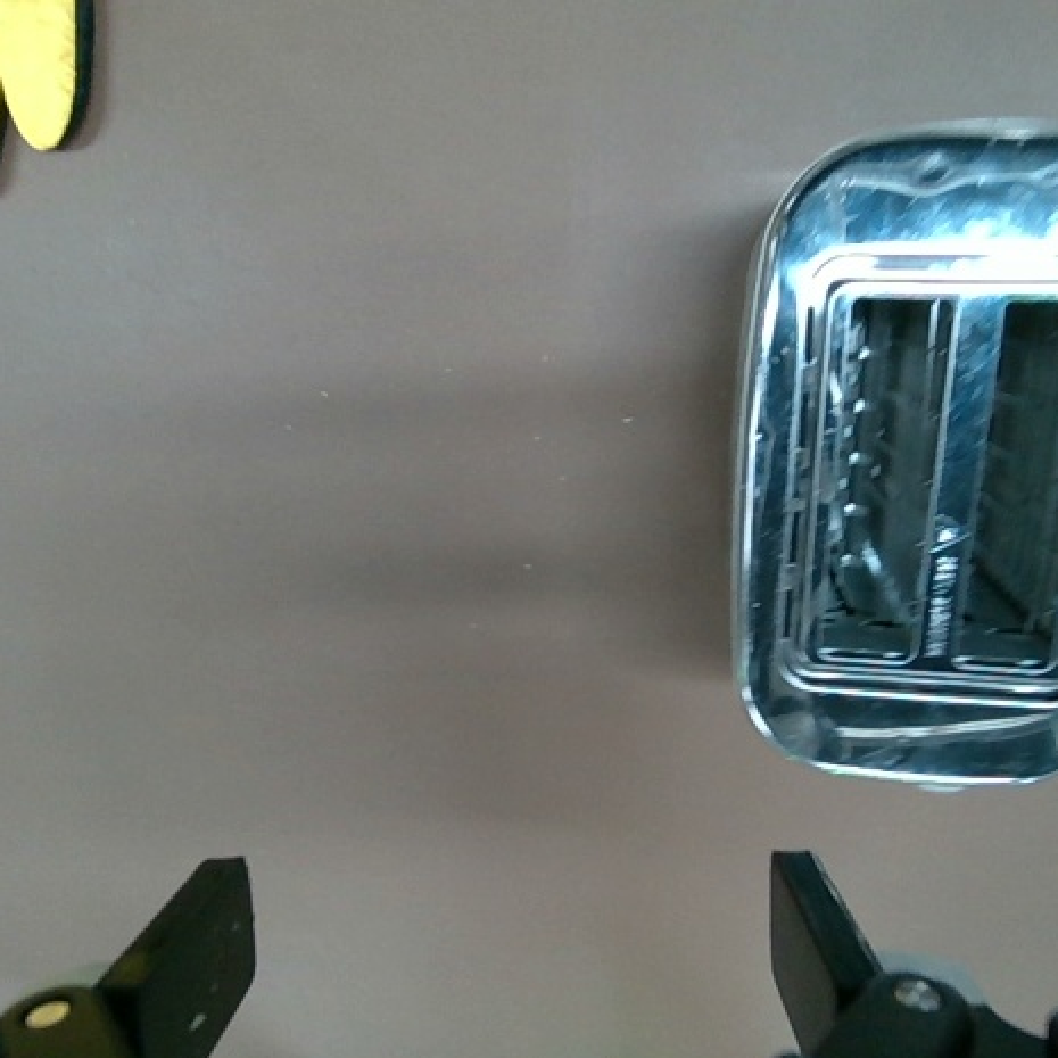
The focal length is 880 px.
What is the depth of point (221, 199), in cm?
51.7
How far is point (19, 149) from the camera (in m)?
0.53
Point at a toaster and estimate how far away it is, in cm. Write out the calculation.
Position in the image: (974, 456)
Opposite edges: (1012, 128), (1012, 783)
Span in pixels = 783 - 128 = 655 px
Real span: about 24.3 cm
Distance from the camera = focal length * real span / span in pixels = 880 * 24.3 / 655 = 32.6 cm
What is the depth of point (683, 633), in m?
0.54
